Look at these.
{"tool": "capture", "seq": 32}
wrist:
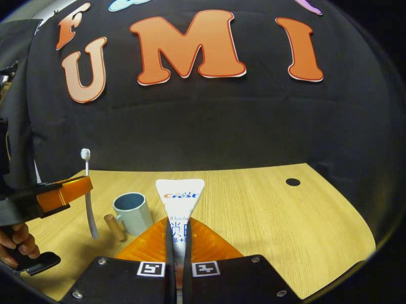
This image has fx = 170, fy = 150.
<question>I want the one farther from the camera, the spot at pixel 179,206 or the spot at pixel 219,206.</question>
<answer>The spot at pixel 219,206</answer>
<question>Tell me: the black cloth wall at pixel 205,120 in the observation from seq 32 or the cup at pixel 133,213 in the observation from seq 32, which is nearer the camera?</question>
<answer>The cup</answer>
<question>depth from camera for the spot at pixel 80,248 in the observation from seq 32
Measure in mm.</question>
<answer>~217 millimeters</answer>
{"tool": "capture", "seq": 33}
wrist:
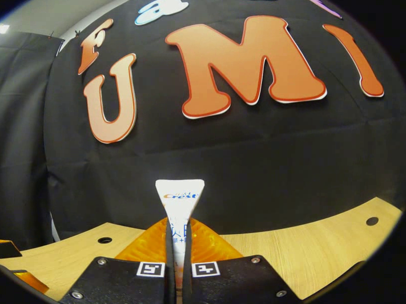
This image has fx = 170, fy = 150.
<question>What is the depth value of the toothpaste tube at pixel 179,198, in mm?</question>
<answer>~152 millimeters</answer>
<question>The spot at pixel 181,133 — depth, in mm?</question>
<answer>~387 millimeters</answer>
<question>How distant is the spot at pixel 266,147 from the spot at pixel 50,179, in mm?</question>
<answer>~850 millimeters</answer>
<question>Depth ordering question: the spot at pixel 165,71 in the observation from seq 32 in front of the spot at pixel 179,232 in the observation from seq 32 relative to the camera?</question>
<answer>Nope</answer>
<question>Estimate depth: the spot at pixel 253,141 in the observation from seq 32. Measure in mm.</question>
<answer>~538 millimeters</answer>
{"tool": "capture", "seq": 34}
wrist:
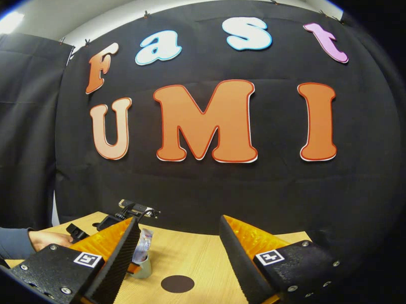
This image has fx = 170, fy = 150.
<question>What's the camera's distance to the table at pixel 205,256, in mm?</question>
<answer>~448 millimeters</answer>
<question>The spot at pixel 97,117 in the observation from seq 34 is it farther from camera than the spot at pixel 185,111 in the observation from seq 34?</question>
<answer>Yep</answer>
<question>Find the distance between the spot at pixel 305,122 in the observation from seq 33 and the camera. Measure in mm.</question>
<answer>~299 millimeters</answer>
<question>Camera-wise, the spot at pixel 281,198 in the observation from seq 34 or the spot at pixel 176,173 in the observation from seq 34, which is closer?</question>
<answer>The spot at pixel 281,198 in the observation from seq 34</answer>
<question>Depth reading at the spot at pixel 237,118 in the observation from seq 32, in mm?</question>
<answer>~508 millimeters</answer>
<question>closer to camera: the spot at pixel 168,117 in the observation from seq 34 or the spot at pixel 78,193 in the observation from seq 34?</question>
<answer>The spot at pixel 168,117 in the observation from seq 34</answer>
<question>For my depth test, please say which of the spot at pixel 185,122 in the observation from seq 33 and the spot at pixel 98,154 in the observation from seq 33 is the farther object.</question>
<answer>The spot at pixel 98,154 in the observation from seq 33</answer>
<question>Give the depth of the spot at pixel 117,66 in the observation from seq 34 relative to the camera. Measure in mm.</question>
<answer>~605 millimeters</answer>
